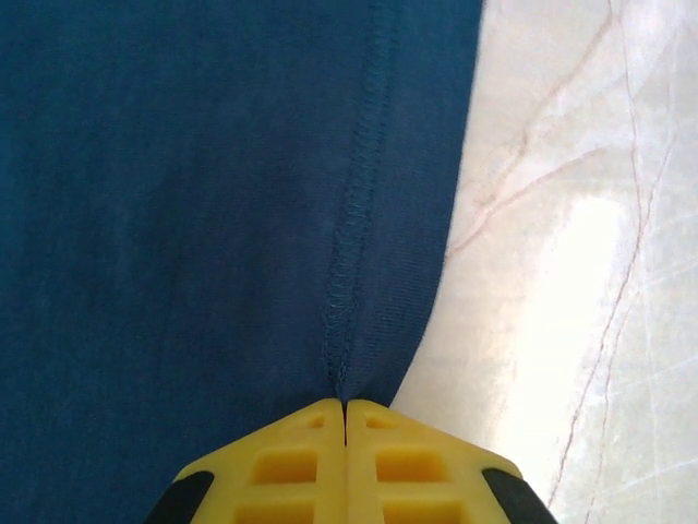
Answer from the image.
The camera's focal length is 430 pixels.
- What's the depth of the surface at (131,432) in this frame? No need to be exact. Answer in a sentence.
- It's about 10 centimetres away.
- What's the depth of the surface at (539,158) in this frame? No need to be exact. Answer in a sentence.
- It's about 9 centimetres away.
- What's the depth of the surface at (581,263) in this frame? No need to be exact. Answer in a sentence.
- It's about 9 centimetres away.
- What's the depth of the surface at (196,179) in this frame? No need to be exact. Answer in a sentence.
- It's about 10 centimetres away.
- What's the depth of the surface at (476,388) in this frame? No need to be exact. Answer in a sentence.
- It's about 9 centimetres away.
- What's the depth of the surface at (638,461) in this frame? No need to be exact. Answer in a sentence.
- It's about 9 centimetres away.
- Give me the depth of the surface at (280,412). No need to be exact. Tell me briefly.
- About 10 centimetres.
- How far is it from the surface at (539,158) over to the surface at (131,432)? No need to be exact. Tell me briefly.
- ~11 centimetres
